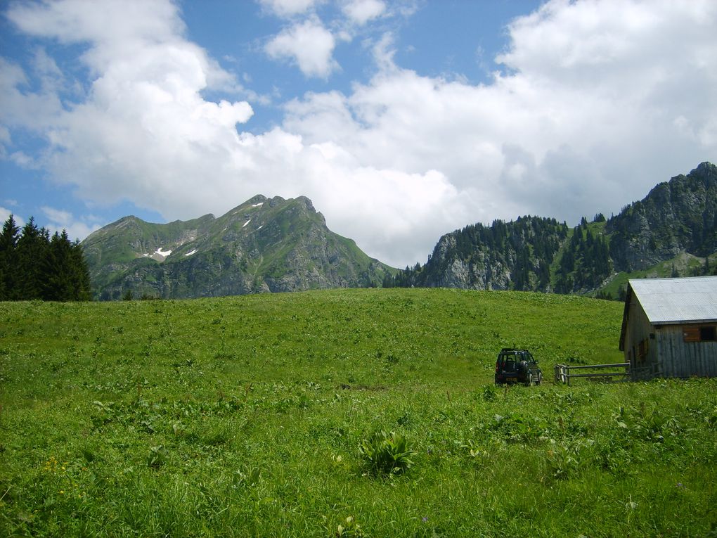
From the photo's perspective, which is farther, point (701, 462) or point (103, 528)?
point (701, 462)

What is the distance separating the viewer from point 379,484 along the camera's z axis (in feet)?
28.4

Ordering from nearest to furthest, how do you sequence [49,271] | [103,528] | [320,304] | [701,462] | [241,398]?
1. [103,528]
2. [701,462]
3. [241,398]
4. [320,304]
5. [49,271]

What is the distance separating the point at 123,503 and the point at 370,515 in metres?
4.10

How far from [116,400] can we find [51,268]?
55.9 metres

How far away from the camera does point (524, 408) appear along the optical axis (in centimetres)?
1438

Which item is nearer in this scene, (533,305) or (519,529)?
(519,529)

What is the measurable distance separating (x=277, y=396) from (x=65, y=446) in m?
9.03

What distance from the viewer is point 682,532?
21.6 ft

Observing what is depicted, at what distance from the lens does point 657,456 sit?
365 inches

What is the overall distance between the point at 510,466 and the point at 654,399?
9016mm

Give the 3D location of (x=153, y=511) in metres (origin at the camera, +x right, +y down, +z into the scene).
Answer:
(-3.28, 3.88, 7.10)

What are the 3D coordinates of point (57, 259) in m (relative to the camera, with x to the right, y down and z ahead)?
(-42.96, -1.31, 63.44)

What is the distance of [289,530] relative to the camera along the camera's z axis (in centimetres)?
670

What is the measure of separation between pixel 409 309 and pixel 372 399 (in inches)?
1287

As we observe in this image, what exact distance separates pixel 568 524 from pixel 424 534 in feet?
7.64

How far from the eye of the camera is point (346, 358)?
34312 mm

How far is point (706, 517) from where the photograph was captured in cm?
684

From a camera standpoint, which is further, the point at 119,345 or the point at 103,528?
the point at 119,345

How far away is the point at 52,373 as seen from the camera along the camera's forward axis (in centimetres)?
2603

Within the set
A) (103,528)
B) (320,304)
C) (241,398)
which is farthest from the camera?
(320,304)

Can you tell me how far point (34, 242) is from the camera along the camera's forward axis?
77.9m

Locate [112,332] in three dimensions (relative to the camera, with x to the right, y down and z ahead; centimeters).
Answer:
(-2016, 525, 3641)
